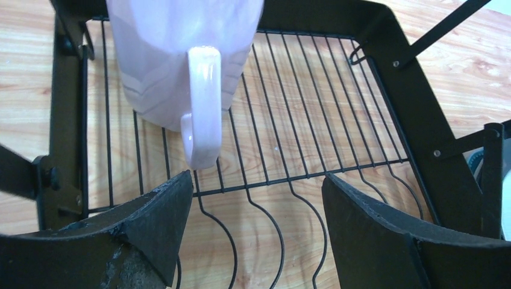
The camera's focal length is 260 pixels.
### how far ahead of the gripper tips is the dish rack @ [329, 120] along its axis
Options: 3.4 centimeters | 6.2 centimeters | 11.3 centimeters
11.3 centimeters

### Where's the dish rack relative to the claw, left or right?
Options: right | left
right

